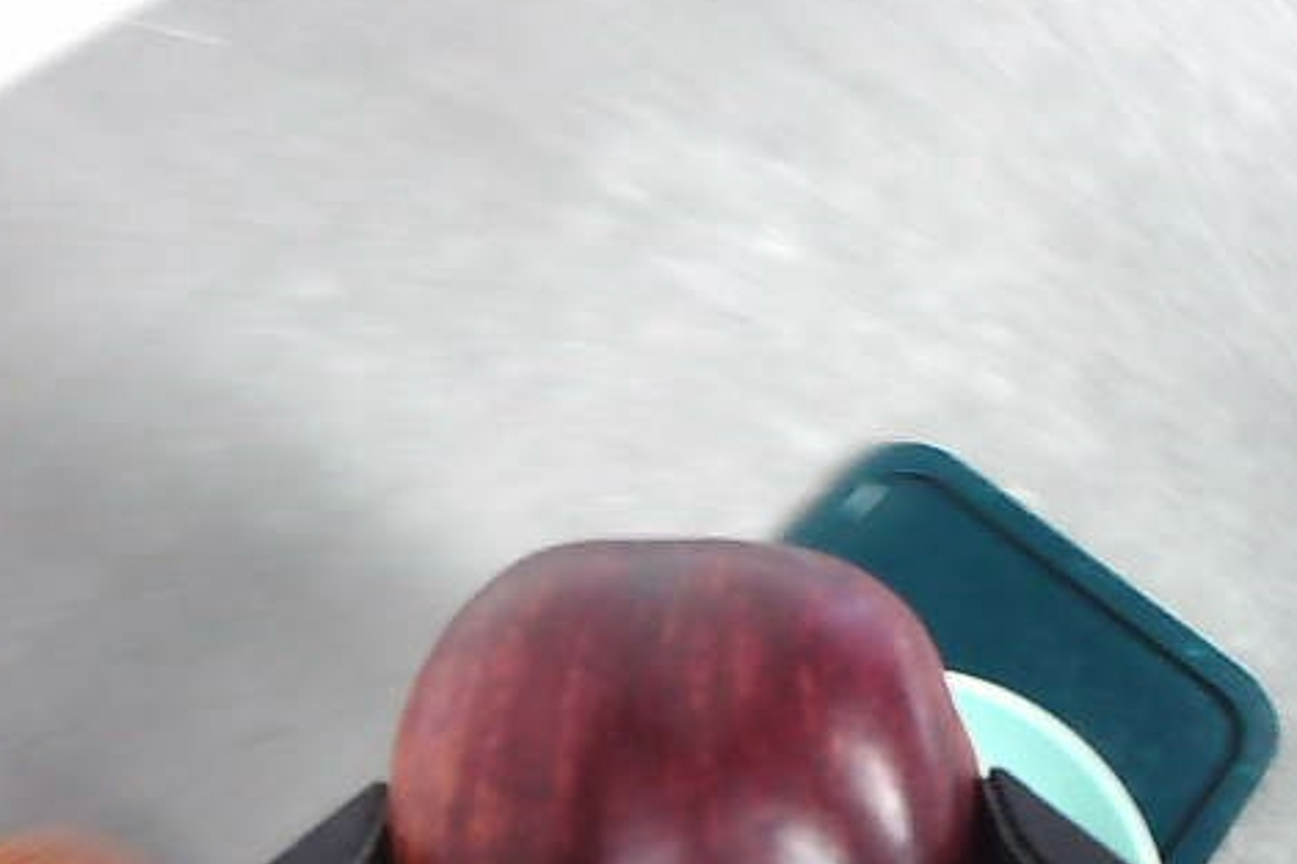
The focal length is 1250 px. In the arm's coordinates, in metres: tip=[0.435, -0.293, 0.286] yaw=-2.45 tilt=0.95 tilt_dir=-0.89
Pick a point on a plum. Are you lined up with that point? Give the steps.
Plum: pixel (688, 857)
Spot straight below the gripper: (704, 813)
Error right in the image ≈ -0.002 m
Error up in the image ≈ -0.012 m
Image right, in the arm's axes = (cos(yaw), sin(yaw)) = (cos(-2.45), sin(-2.45)) = (-0.770, -0.638)
Image up, in the arm's axes = (-sin(yaw), cos(yaw)) = (0.638, -0.770)
Move = error right × image right + error up × image up = -0.002 × (-0.770, -0.638) + (-0.012) × (0.638, -0.770) = (-0.006, 0.011) m
Goal = tip + move = (0.435, -0.293) + (-0.006, 0.011) = (0.429, -0.282) m
Length of the move = √((-0.006)² + 0.011²) = 0.013 m
Lined up (within 0.02 m)? 0.013 < 0.02, so yes
